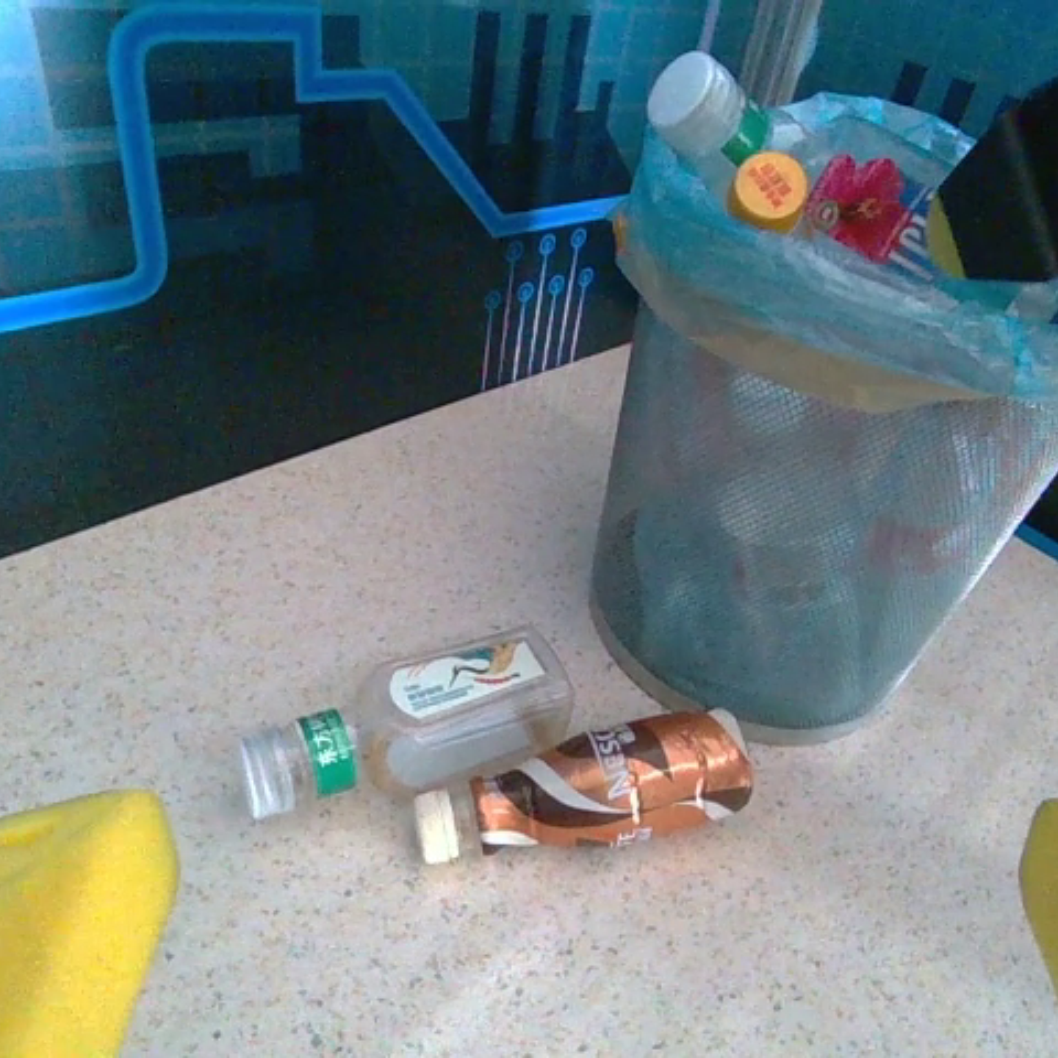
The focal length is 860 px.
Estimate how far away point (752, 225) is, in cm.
33.5
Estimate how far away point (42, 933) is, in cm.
7.4
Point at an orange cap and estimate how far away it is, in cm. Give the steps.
Location: (765, 197)
Opposite edges: (759, 225), (780, 153)
Apparent span = √((780 − 759)² + (225 − 153)²) = 75 px
Actual span ≈ 3.0 cm
Distance = focal length × actual span / apparent span = 860 × 3.0 / 75 = 34.4 cm
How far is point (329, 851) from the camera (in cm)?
40.9
